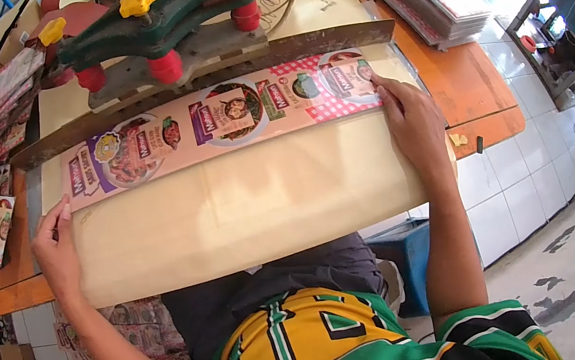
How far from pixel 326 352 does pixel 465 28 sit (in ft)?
1.861

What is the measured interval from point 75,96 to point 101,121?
0.488 feet

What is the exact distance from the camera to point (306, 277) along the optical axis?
0.477 meters

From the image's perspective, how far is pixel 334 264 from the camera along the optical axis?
1.620 feet

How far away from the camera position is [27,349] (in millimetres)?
972

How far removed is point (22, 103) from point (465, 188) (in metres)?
1.657

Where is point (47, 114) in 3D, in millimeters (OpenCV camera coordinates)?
(-472, -143, 432)

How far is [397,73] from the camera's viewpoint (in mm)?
454

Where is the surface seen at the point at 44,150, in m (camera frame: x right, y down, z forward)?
(-0.421, -0.063, 0.382)

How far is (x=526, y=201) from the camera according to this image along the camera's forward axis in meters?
1.253

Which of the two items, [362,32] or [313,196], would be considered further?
[362,32]

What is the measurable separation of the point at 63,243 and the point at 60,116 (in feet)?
0.902

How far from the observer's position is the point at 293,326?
13.86 inches

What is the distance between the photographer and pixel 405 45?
479mm

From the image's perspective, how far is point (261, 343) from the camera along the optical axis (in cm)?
34.5

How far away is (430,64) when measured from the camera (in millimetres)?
469

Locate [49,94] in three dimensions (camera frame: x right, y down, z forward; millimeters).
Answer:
(-473, -187, 430)

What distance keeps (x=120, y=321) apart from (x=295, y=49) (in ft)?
3.380

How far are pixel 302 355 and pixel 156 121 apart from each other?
1.291 feet
